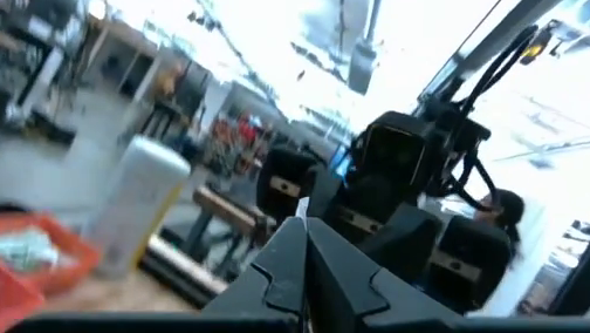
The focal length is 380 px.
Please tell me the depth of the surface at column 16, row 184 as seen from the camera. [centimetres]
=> 259.4 cm
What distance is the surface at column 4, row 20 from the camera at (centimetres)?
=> 300.4 cm
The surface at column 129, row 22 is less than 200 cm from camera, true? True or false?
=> false
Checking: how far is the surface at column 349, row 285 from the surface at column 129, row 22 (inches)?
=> 209.2 in
